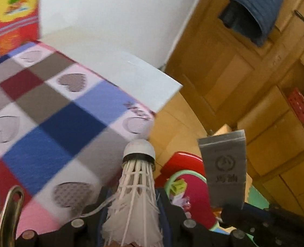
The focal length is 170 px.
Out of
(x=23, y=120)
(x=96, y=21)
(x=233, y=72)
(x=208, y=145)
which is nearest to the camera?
(x=208, y=145)

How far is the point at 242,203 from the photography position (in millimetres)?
131

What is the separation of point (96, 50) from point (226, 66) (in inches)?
45.99

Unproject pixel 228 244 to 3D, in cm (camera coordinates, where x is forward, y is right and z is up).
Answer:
(5.9, 4.0, -5.6)

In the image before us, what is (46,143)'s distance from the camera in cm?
19.1

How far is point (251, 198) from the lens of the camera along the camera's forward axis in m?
1.27

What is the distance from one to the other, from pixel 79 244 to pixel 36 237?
0.90 inches

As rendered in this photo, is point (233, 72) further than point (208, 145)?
Yes

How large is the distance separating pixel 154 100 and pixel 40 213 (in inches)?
10.64

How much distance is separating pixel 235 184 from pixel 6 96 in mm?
357

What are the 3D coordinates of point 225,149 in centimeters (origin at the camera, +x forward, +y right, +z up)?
(11.7, 5.6, -1.8)

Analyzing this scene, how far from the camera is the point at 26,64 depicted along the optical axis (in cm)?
27.0

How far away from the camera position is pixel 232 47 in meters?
1.12

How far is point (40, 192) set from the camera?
0.495ft

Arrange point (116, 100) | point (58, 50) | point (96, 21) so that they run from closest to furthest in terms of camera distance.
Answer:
point (116, 100) < point (58, 50) < point (96, 21)

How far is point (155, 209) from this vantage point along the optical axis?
89 millimetres

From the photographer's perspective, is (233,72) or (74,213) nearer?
(74,213)

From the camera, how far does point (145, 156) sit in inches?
4.76

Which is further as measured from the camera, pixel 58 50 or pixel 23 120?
pixel 58 50

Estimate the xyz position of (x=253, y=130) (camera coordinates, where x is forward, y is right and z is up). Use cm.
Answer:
(134.4, 95.2, -3.3)

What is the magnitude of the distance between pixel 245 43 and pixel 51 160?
4.496 ft

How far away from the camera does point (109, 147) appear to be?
0.22 meters

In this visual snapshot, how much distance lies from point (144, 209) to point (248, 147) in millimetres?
1608
